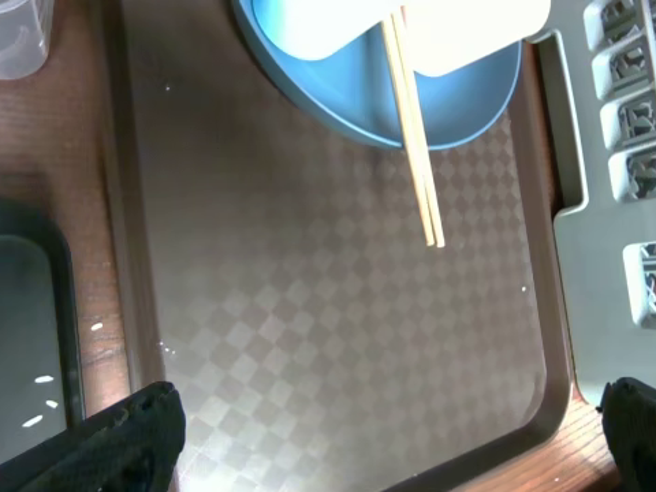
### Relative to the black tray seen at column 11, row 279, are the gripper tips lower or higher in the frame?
lower

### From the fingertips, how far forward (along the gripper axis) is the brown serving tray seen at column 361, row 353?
146 millimetres

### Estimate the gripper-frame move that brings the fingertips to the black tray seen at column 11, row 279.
left by 163 millimetres / down by 24 millimetres / forward by 93 millimetres

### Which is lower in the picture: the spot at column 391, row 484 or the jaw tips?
the spot at column 391, row 484

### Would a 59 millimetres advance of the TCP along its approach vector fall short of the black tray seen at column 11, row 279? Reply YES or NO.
YES

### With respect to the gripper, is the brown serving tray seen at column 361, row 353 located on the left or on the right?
left

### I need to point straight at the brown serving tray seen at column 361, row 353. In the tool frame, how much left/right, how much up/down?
left by 17 millimetres / down by 107 millimetres

